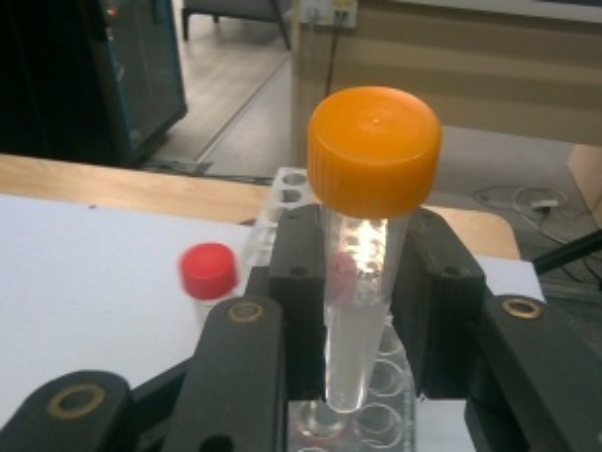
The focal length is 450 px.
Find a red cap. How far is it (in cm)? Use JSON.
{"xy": [209, 273], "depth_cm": 16.2}
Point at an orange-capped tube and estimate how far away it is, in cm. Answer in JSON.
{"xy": [372, 128], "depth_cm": 6.5}
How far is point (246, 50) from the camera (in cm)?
316.0
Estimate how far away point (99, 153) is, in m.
1.504
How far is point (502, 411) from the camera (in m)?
0.071
